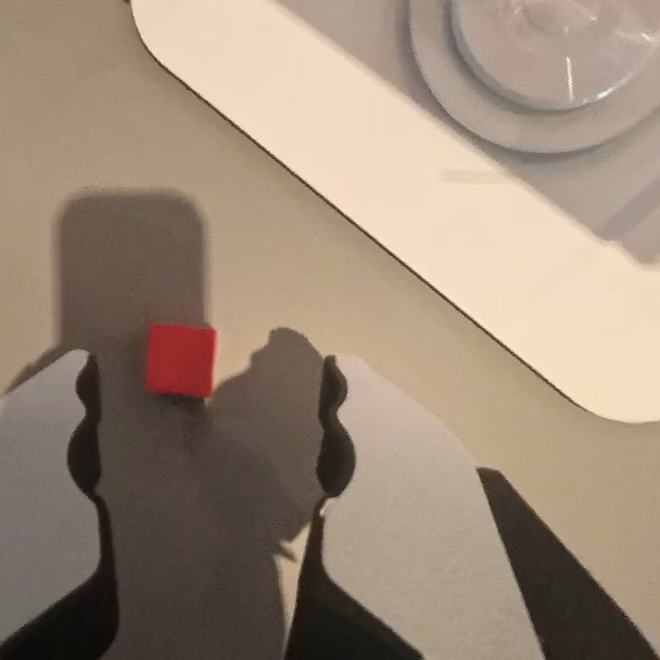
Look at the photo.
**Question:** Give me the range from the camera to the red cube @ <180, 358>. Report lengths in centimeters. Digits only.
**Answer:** 15.3

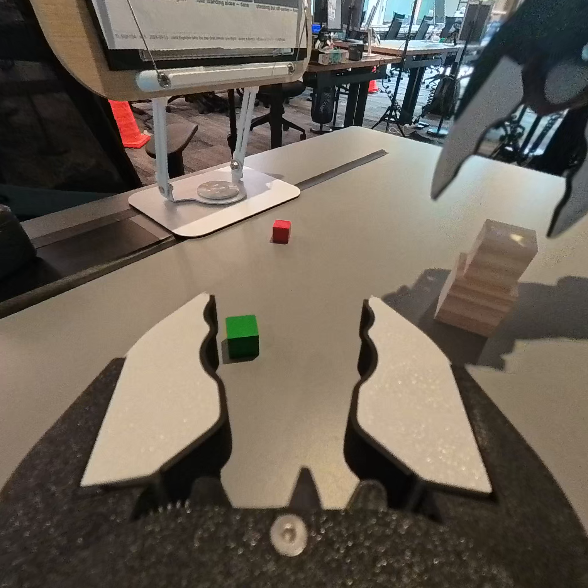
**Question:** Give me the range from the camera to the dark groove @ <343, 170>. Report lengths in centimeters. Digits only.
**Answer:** 61.5

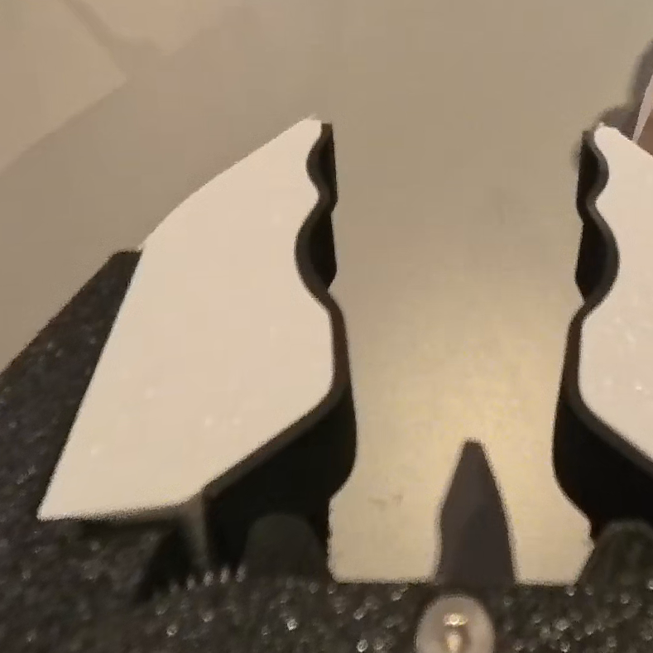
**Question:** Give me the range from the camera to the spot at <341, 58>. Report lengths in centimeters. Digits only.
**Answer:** 29.7

